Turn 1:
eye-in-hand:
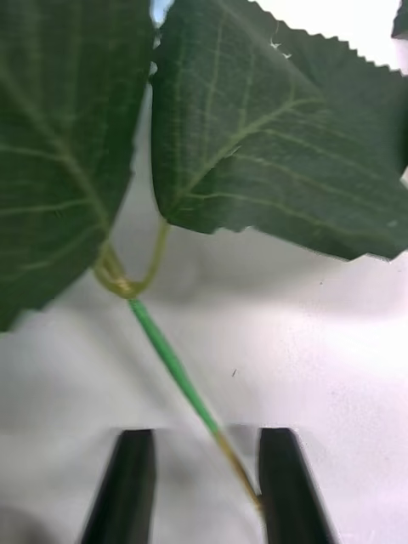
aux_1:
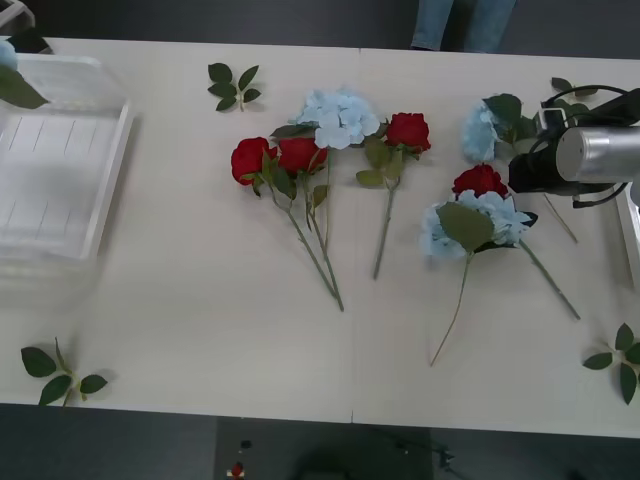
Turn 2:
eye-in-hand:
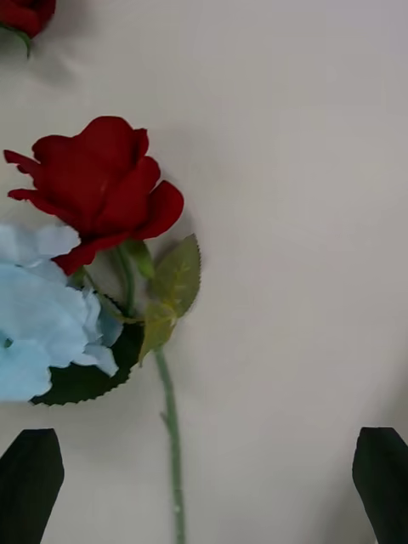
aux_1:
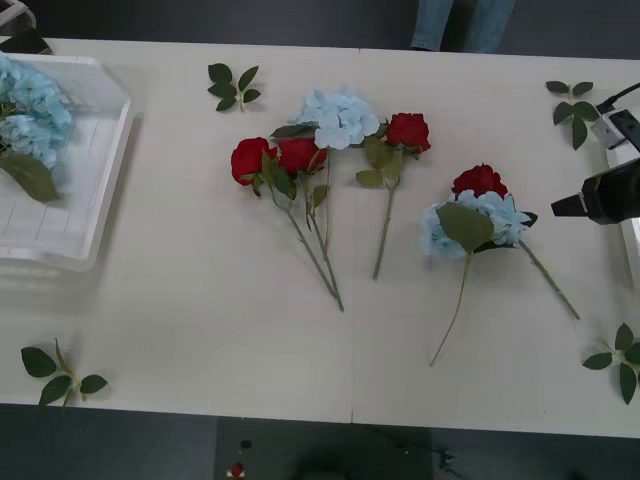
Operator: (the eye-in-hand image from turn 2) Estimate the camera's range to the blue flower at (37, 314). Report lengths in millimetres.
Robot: 150 millimeters
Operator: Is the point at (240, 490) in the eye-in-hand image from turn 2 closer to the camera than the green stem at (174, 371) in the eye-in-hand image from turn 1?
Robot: no
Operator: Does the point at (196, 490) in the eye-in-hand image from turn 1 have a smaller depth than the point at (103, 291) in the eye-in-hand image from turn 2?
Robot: yes
